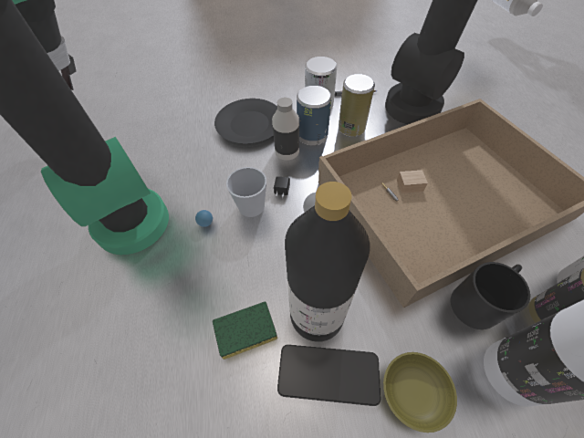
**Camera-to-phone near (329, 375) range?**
The depth is 466 millimeters.

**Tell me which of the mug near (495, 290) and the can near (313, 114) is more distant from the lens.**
The can is further.

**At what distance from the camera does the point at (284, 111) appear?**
It's about 628 millimeters away.

